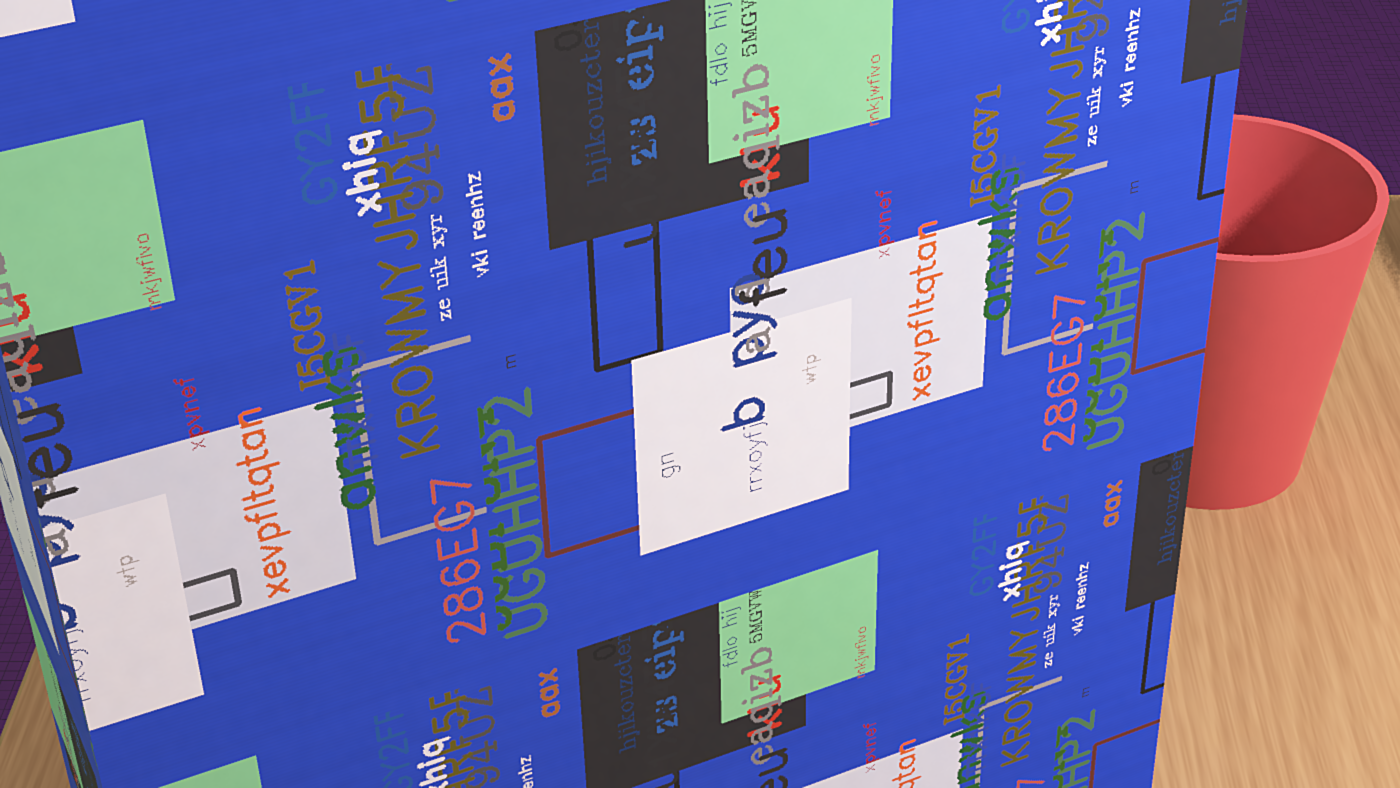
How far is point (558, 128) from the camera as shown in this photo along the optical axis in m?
0.308

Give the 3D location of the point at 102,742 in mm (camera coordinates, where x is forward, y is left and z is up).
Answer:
(327, 84, -49)

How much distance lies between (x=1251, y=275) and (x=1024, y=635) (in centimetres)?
22.0

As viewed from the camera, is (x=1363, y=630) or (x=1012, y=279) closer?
(x=1012, y=279)

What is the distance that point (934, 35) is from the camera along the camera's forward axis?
32.8 centimetres

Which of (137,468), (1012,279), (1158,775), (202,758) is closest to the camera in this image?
(137,468)

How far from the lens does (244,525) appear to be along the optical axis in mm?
318

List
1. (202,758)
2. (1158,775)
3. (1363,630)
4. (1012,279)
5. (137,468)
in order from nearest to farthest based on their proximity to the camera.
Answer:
(137,468) → (202,758) → (1012,279) → (1158,775) → (1363,630)

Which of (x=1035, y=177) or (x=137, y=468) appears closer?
(x=137, y=468)

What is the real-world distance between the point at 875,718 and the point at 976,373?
68 millimetres

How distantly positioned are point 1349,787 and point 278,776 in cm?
31.0

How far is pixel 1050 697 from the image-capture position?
417 mm

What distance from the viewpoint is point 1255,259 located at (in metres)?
0.592

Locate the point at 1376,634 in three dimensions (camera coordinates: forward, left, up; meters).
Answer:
(0.606, -0.177, -0.063)

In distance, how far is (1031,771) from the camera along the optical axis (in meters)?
0.425

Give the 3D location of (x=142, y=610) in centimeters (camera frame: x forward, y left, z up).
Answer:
(31.8, 7.7, -3.0)

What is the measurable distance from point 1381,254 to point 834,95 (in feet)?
1.585

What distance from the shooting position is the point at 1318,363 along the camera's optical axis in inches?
24.61

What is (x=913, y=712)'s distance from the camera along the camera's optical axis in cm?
40.2

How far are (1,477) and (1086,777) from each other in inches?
8.11

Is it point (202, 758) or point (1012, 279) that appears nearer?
point (202, 758)

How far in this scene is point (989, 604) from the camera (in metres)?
0.396
